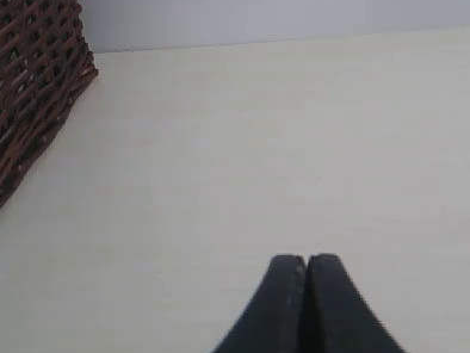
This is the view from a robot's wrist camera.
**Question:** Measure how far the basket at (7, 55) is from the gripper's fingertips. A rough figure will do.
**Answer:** The basket at (7, 55) sits 42 centimetres from the gripper's fingertips.

